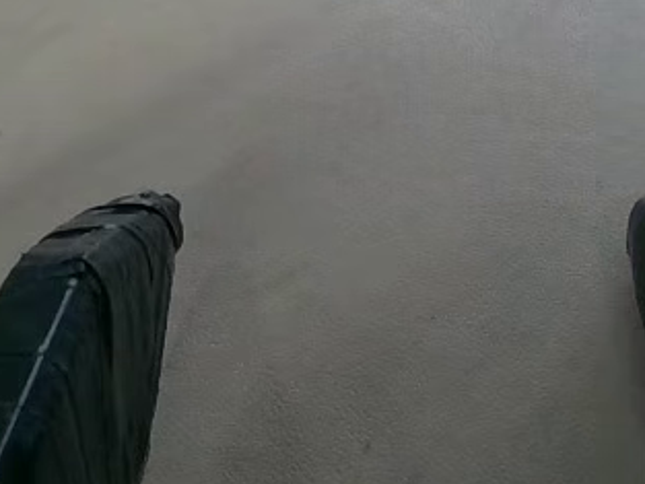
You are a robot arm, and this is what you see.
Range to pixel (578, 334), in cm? 10.4 cm
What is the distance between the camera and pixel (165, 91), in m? 0.142 m
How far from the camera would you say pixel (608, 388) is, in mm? 99 mm
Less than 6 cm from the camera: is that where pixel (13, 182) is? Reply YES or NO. NO
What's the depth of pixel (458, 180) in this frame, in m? 0.122 m
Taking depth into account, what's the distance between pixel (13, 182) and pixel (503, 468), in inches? 3.4 in
